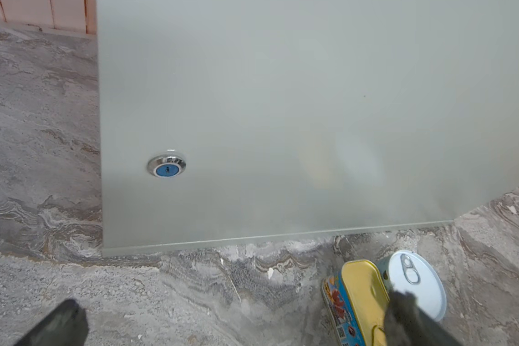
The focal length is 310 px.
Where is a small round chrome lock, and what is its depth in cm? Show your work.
Position in the image: (166, 165)
Opposite edges: (147, 165), (185, 165)
Size in pixels = 185 - 147 = 38 px
Physical size ≈ 2.6 cm
Depth = focal length × physical size / size in pixels = 310 × 2.6 / 38 = 21.2 cm
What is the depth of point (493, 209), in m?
0.58
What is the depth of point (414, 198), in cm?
37.3
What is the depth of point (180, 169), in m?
0.22
